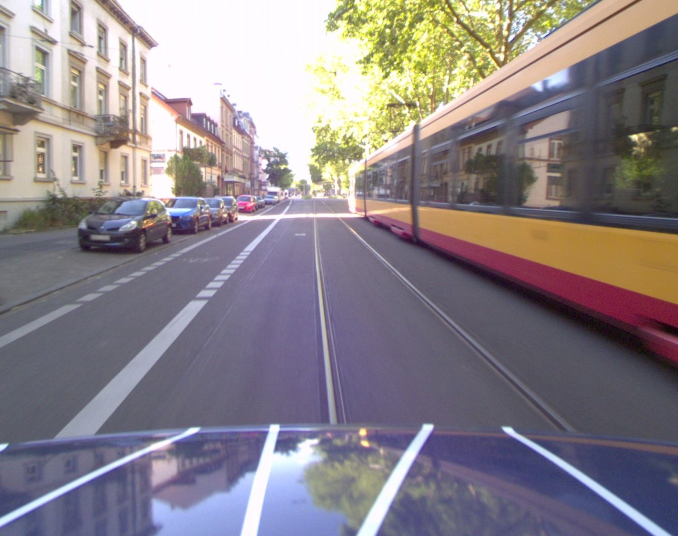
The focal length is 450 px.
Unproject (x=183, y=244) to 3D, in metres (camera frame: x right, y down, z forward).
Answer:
(-5.49, -0.81, 15.20)

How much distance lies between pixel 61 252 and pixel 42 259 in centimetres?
119

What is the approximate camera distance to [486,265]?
7252mm

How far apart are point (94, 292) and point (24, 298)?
44.0 inches

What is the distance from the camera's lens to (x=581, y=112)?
4584 millimetres

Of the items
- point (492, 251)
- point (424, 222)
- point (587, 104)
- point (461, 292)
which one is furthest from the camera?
point (424, 222)

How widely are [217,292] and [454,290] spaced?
4.00 metres

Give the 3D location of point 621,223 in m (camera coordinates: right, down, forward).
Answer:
(2.40, -0.43, 4.32)

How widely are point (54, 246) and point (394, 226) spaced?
33.6 ft

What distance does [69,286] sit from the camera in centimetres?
808

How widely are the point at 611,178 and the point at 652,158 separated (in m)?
2.35

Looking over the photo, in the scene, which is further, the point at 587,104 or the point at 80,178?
the point at 80,178

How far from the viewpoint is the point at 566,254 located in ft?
16.3

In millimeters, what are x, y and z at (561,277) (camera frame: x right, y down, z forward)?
(2221, 48, 5116)

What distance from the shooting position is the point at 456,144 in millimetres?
8330

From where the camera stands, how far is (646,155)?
12.4ft

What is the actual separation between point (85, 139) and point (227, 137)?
4243 centimetres

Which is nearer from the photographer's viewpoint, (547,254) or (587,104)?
(587,104)

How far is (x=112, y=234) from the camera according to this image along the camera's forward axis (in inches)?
434

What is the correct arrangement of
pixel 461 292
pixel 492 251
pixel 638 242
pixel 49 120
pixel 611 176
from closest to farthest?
pixel 638 242
pixel 611 176
pixel 492 251
pixel 461 292
pixel 49 120

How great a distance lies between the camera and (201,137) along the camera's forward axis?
44370mm

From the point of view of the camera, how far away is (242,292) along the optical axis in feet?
25.3
